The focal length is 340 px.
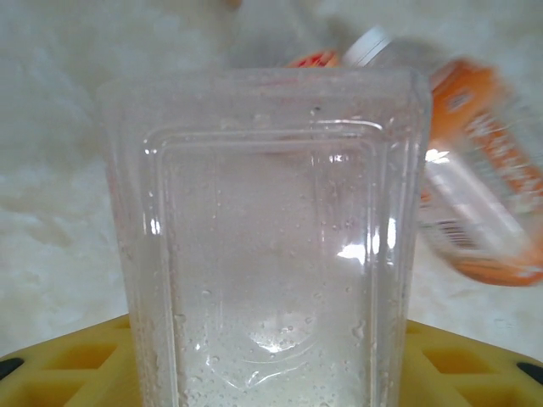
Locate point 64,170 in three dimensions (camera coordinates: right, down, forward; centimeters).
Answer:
(-13.6, -2.4, 22.4)

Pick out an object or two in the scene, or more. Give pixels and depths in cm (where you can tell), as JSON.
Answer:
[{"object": "clear bottle", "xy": [271, 238]}, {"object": "orange-labelled bottle", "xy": [484, 195], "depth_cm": 20.1}]

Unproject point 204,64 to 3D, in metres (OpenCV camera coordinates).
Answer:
(-0.046, -0.108, 0.251)

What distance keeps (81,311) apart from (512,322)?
1.130 ft

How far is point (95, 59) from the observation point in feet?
0.77

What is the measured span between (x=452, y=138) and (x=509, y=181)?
4.6 centimetres

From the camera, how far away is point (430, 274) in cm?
27.4

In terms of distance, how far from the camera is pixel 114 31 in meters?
0.24

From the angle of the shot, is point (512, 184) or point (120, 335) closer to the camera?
point (120, 335)

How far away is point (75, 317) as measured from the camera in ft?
0.71

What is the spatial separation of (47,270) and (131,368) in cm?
18.8

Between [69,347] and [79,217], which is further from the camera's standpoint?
[79,217]

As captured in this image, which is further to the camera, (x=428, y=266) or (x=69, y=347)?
(x=428, y=266)

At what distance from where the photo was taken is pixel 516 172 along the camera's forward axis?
0.21 m

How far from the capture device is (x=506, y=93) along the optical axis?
0.692 feet

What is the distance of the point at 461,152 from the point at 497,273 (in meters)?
0.09

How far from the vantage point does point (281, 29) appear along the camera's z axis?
10.53 inches

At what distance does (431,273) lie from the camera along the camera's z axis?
275mm
